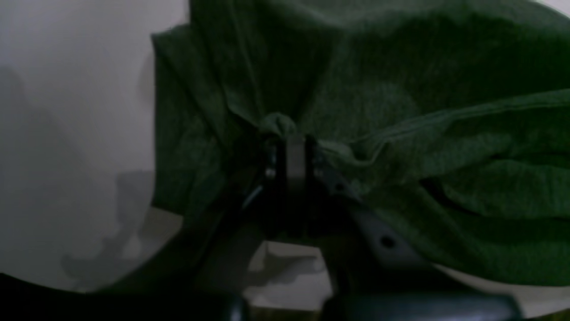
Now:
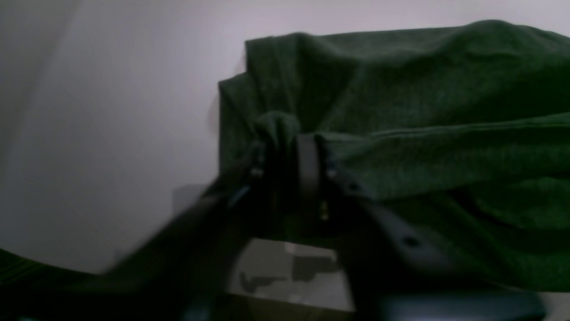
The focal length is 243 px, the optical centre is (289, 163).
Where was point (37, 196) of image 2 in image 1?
out of view
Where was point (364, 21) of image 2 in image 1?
out of view
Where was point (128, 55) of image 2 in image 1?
out of view
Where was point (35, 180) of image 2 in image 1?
out of view
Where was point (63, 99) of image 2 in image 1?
out of view
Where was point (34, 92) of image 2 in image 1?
out of view
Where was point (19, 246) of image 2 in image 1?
out of view
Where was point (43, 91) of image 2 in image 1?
out of view
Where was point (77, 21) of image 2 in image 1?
out of view
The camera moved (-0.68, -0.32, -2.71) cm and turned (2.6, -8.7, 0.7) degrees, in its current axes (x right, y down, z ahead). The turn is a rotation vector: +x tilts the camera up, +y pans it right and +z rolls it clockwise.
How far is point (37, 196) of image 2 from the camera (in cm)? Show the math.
In image 1: out of view, so can't triangulate
Depth ≈ 20.4 cm
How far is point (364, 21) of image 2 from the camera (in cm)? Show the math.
In image 1: out of view, so can't triangulate
Depth ≈ 17.0 cm
